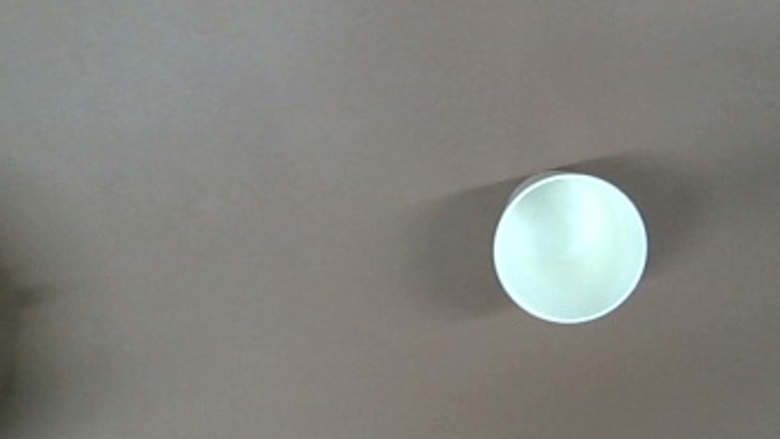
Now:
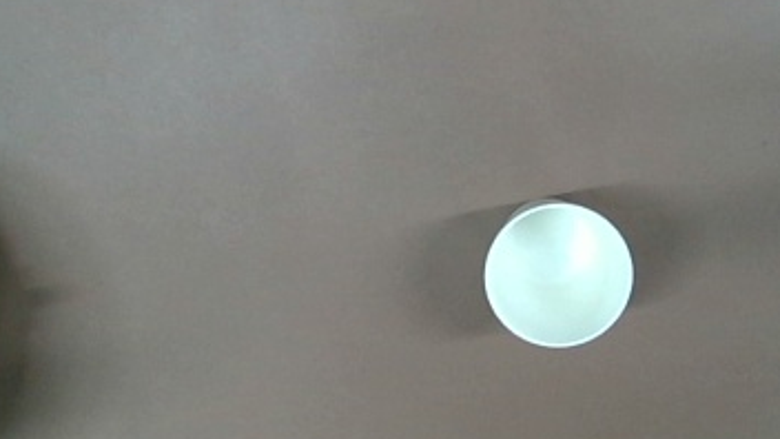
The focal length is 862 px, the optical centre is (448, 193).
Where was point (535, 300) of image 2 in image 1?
[546, 275]
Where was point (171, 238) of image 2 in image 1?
[163, 229]
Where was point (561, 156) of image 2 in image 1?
[565, 126]
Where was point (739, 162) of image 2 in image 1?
[746, 126]
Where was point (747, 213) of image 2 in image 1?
[757, 178]
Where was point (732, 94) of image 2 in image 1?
[737, 55]
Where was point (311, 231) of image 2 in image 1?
[309, 215]
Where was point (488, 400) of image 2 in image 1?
[499, 381]
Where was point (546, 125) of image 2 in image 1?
[547, 95]
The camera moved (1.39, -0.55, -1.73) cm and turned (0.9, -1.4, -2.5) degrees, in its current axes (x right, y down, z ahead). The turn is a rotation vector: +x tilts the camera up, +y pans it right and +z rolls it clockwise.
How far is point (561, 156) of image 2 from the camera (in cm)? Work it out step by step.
Same point in image 1: (565, 126)
Lens distortion: small
Without the rotation = (565, 126) rotated by (-0.9, 1.4, 2.5) degrees = (589, 145)
Shift in x = 589 - 561 = 28 px
Pixels from centre = 589 - 448 = 141 px
Depth = (focal length * move right - pixels from centre * move ahead) / shift = (862 * 1.39 - 141 * (-1.73)) / 28 = (1198.18 - (-243.93)) / 28 = 1442.11 / 28 = 51.5 cm
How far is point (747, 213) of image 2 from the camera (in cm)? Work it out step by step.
Same point in image 1: (757, 178)
Lens distortion: small
Without the rotation = (757, 178) rotated by (-0.9, 1.4, 2.5) degrees = (781, 206)
Shift in x = 781 - 747 = 34 px
Pixels from centre = 781 - 448 = 333 px
Depth = (focal length * move right - pixels from centre * move ahead) / shift = (862 * 1.39 - 333 * (-1.73)) / 34 = (1198.18 - (-576.09)) / 34 = 1774.27 / 34 = 52.2 cm
